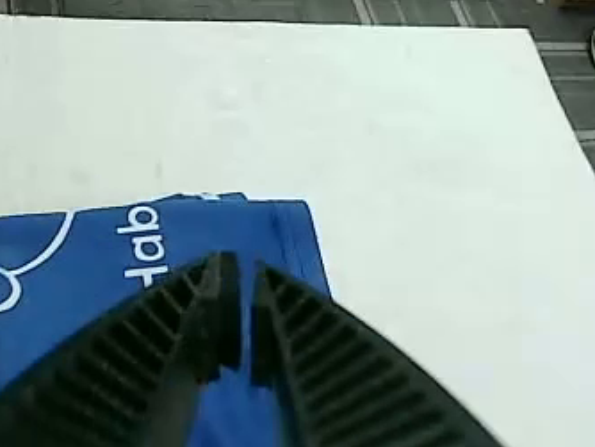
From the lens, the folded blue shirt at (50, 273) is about 0.34 metres away.
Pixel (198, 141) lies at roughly 0.46 metres from the camera.
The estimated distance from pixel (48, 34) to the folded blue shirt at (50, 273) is 0.19 metres.
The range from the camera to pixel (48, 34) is 0.47 metres.
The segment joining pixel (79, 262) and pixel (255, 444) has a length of 0.11 metres.
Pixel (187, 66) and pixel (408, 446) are 0.42 metres apart.
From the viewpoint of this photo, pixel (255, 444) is 0.32 metres away.
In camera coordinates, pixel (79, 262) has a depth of 0.34 metres.
